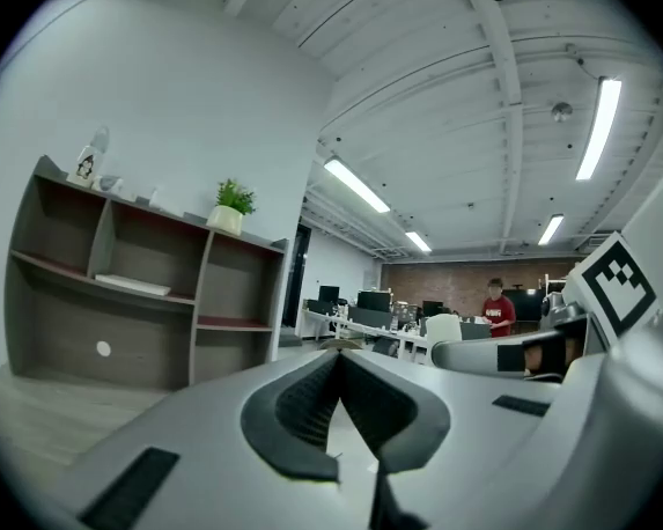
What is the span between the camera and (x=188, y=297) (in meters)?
0.42

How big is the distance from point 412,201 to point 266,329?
2999mm

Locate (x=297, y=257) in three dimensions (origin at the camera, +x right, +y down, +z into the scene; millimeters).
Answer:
(-768, -173, 3961)

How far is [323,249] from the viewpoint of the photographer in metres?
4.27

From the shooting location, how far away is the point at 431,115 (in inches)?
48.71

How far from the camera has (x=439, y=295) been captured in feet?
14.01

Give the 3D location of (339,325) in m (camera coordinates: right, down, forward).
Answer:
(0.140, 1.064, 2.956)

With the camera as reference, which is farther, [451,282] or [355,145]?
[451,282]

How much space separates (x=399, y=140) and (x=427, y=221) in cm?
206.8

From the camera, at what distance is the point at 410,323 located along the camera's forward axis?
229.1 cm

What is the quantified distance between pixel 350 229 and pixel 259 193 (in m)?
3.57

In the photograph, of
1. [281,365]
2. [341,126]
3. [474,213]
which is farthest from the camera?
[474,213]

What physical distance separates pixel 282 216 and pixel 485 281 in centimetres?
500.2

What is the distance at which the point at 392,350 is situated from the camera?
101.96 inches

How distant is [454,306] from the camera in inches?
155.31

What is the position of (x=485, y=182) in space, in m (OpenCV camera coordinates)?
(2.120, -1.157, 1.814)

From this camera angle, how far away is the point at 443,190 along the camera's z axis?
2260mm

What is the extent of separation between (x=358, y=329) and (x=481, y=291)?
3506 mm

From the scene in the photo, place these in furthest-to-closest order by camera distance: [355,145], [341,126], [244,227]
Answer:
[355,145]
[341,126]
[244,227]

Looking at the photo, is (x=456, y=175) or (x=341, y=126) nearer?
(x=341, y=126)

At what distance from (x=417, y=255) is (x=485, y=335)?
3762 millimetres

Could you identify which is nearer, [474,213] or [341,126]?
[341,126]

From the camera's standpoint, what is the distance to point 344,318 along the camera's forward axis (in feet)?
9.62
